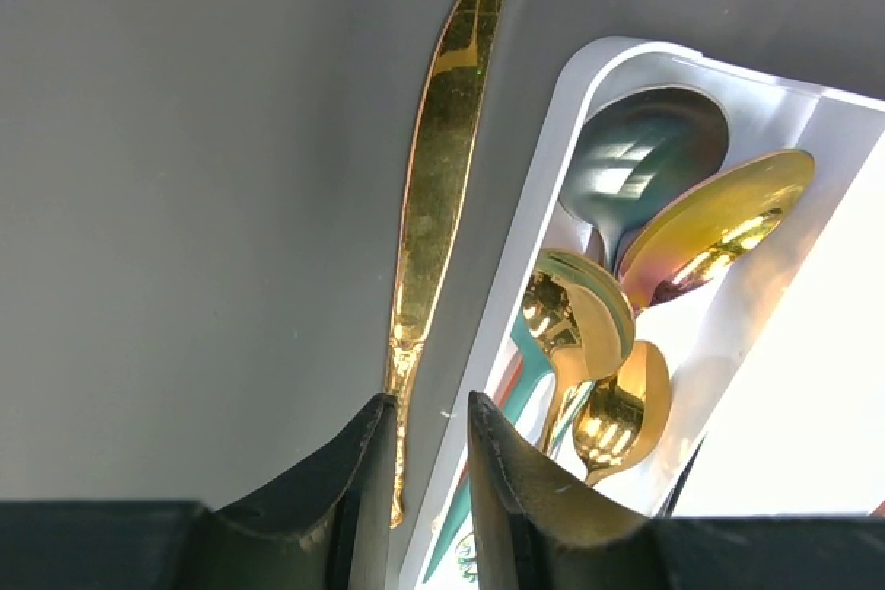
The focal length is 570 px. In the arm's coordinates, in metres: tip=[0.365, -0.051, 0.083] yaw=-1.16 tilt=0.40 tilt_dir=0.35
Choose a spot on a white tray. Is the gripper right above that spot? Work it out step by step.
White tray: pixel (770, 411)
Spot straight below the gripper: (426, 301)
Error right in the image ≈ 0.140 m
Error up in the image ≈ -0.050 m
Image right, in the arm's axes = (cos(yaw), sin(yaw)) = (cos(-1.16), sin(-1.16)) = (0.399, -0.917)
Image up, in the arm's axes = (-sin(yaw), cos(yaw)) = (0.917, 0.399)
Move = error right × image right + error up × image up = 0.140 × (0.399, -0.917) + (-0.050) × (0.917, 0.399) = (0.010, -0.148) m
Target = tip + move = (0.365, -0.051) + (0.010, -0.148) = (0.375, -0.199) m
Distance to move = √(0.010² + (-0.148)²) = 0.148 m
Lined up (within 0.02 m)? 0.148 ≥ 0.02, so no
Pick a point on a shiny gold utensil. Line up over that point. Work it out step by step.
Shiny gold utensil: pixel (449, 112)
Spot straight below the gripper: (426, 301)
Error right in the image ≈ 0.008 m
Error up in the image ≈ 0.065 m
Image right, in the arm's axes = (cos(yaw), sin(yaw)) = (cos(-1.16), sin(-1.16)) = (0.399, -0.917)
Image up, in the arm's axes = (-sin(yaw), cos(yaw)) = (0.917, 0.399)
Move = error right × image right + error up × image up = 0.008 × (0.399, -0.917) + 0.065 × (0.917, 0.399) = (0.063, 0.019) m
Target = tip + move = (0.365, -0.051) + (0.063, 0.019) = (0.428, -0.032) m
Distance to move = √(0.063² + 0.019²) = 0.066 m
Lined up already (within 0.02 m)? 0.066 ≥ 0.02, so no
